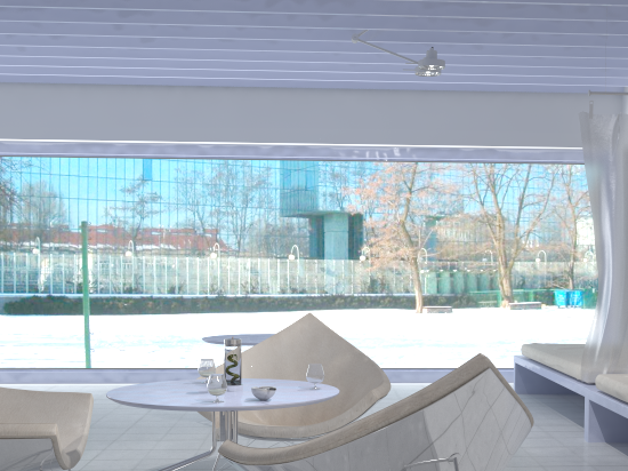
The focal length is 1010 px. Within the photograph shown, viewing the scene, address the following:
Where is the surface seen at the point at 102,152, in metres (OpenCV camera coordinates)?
(-1.75, -0.68, 8.64)

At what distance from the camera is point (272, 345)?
192 inches

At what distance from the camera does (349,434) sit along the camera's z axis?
257 cm

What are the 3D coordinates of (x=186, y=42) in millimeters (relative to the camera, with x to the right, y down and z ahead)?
(-854, -1296, 7078)

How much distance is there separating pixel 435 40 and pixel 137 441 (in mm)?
3185

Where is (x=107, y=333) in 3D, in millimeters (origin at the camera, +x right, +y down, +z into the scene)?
(-2044, 978, 10221)

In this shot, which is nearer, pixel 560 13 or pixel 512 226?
pixel 560 13

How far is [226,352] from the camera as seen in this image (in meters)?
3.65

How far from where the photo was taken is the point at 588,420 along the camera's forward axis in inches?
219

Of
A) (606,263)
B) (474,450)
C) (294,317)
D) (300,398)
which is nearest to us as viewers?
(474,450)

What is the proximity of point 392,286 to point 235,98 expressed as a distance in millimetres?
2766

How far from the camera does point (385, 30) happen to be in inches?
265

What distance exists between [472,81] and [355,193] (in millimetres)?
2435

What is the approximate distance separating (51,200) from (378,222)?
127 inches

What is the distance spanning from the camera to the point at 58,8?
6.38 metres

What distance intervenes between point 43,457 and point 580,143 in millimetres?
6168

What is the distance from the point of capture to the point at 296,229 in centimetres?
1024

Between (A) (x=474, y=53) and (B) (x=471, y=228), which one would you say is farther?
(B) (x=471, y=228)

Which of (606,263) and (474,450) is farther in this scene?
(606,263)

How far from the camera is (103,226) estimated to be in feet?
33.7

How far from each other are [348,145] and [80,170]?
309 cm

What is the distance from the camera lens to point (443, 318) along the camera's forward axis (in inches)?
402

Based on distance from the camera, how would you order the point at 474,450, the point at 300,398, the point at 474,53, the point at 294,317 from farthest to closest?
the point at 294,317, the point at 474,53, the point at 300,398, the point at 474,450
